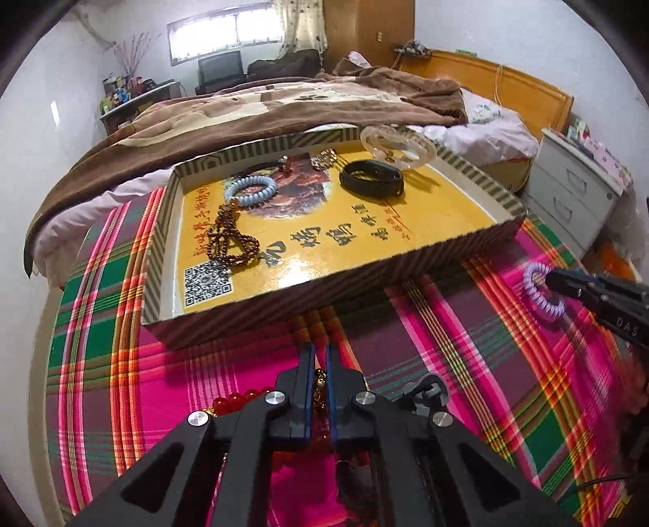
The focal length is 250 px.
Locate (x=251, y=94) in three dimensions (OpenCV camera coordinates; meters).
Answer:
(-0.309, -0.832, 0.832)

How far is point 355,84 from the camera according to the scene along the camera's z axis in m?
1.159

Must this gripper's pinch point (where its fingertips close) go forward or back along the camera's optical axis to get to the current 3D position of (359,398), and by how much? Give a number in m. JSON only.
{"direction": "back", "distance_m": 0.059}

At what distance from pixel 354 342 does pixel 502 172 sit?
0.951m

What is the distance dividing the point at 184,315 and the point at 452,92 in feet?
4.523

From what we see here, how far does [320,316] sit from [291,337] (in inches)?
0.88

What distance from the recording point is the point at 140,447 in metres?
0.096

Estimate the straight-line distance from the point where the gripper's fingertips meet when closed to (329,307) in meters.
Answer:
0.035

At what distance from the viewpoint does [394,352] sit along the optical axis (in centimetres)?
13.8

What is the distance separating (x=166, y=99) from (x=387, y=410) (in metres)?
2.529

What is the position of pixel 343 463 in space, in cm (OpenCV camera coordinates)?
(1.0, 8.5, 9.6)

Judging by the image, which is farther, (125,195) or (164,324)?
(125,195)

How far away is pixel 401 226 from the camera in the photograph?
0.665 feet

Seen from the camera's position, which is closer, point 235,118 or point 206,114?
point 235,118

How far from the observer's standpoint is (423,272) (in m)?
0.171

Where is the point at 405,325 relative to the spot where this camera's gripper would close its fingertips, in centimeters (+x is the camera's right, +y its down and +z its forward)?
(5.3, -0.9, 1.9)

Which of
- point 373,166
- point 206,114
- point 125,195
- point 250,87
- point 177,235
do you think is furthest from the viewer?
point 250,87

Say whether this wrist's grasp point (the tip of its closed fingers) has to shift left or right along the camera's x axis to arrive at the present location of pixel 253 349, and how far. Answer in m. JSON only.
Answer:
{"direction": "left", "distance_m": 0.040}

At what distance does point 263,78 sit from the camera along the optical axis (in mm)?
1584

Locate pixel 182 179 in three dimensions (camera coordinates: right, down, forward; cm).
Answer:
(-17.2, -12.8, 25.4)

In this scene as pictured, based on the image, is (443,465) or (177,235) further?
(177,235)

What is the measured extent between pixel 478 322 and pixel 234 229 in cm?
19.8

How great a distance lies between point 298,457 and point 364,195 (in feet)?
0.716

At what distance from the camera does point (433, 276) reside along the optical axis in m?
0.173

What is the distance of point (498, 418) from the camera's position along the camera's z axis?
105 mm

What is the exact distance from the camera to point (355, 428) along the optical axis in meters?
0.063

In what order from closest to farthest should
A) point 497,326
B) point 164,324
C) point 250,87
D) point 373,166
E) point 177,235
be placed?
point 164,324, point 497,326, point 177,235, point 373,166, point 250,87
